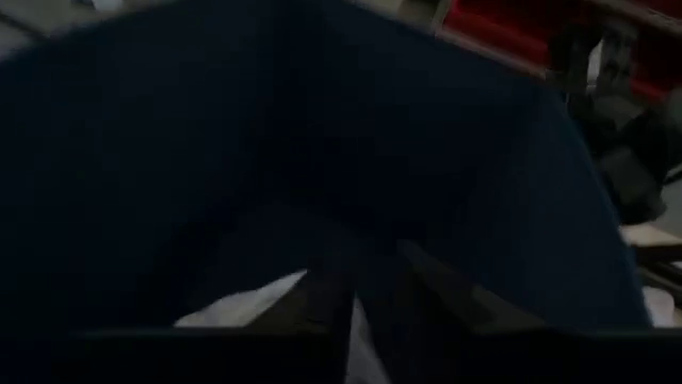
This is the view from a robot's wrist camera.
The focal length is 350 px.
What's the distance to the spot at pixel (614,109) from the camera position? Roughly 15.2 inches
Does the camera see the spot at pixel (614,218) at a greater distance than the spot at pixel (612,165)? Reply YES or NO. NO
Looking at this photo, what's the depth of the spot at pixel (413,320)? Roughly 3.4 inches
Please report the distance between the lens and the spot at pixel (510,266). Roughly 9.5 inches
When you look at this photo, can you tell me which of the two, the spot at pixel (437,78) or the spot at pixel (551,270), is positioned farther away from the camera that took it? The spot at pixel (437,78)
